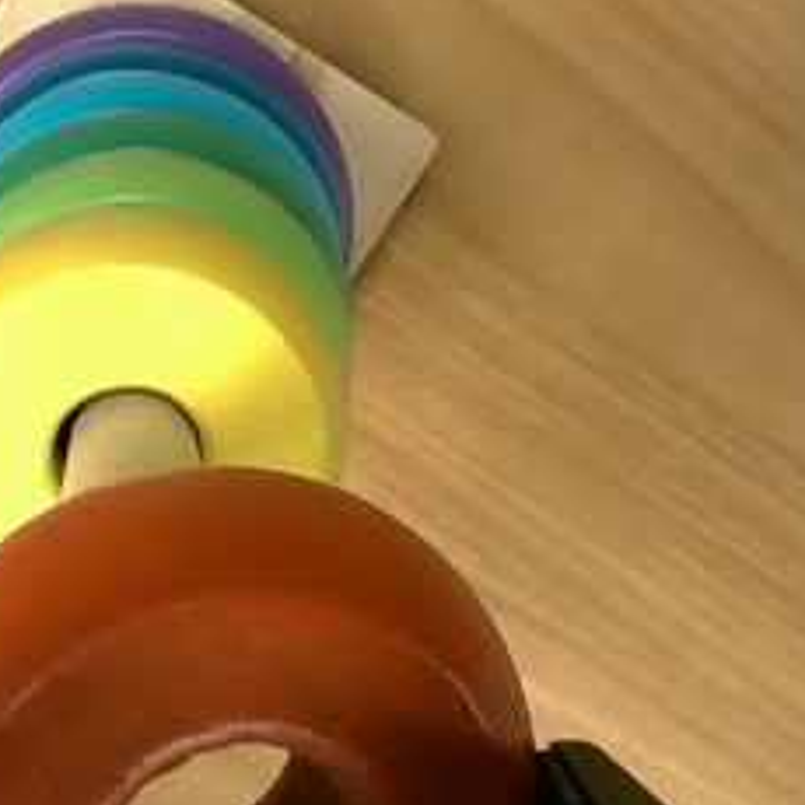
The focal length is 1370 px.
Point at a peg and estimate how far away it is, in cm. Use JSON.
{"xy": [127, 435], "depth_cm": 13.6}
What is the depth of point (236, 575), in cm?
8.3
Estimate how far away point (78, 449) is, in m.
0.137
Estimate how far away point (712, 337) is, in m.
0.295
